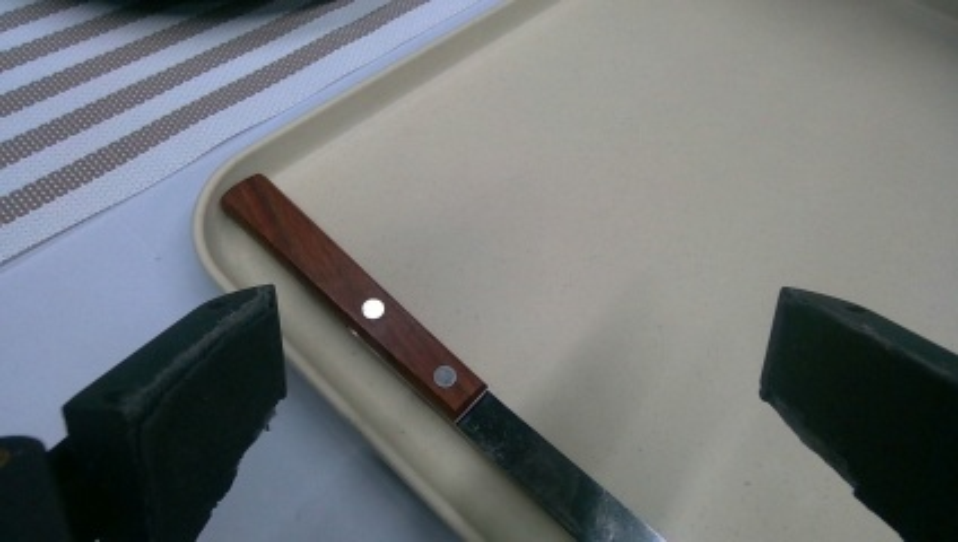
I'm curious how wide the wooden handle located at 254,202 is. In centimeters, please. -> About 1.3 centimeters.
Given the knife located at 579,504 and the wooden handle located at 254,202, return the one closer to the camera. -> The knife is nearer.
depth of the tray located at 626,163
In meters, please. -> About 0.191 meters.
